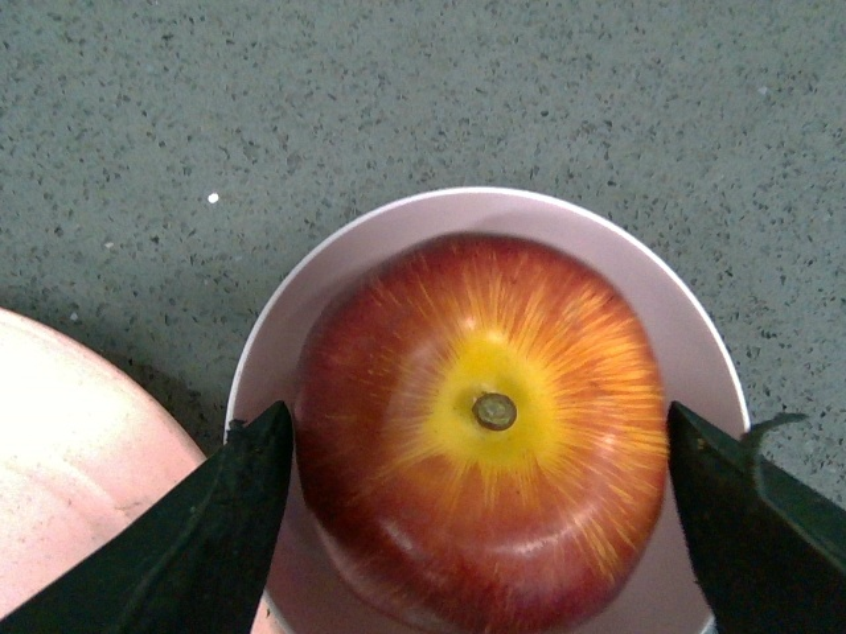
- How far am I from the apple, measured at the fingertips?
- 1.7 centimeters
